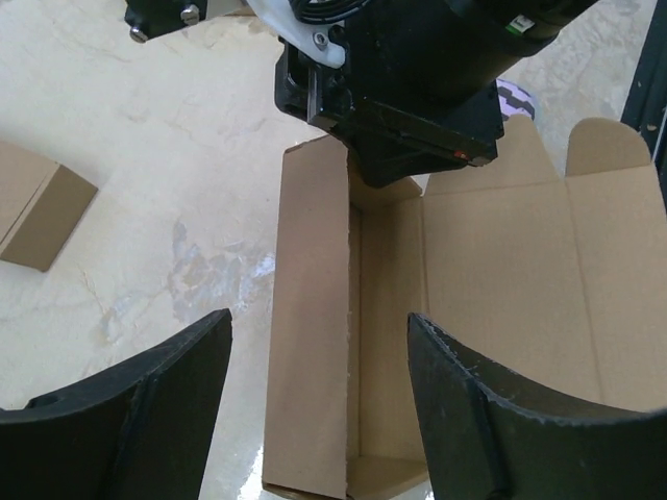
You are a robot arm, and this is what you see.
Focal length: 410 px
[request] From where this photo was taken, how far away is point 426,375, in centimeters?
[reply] 11.6 cm
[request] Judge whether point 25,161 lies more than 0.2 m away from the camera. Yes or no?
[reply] yes
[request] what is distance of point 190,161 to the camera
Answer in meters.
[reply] 0.391 m
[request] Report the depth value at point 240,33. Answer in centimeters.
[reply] 43.2 cm
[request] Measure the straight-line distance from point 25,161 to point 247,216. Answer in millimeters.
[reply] 193 mm
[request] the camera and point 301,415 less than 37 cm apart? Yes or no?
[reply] yes
